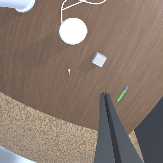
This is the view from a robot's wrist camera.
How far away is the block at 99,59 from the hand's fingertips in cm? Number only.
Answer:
27.3
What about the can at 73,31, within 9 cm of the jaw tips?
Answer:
No.
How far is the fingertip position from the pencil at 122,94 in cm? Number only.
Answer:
37.7
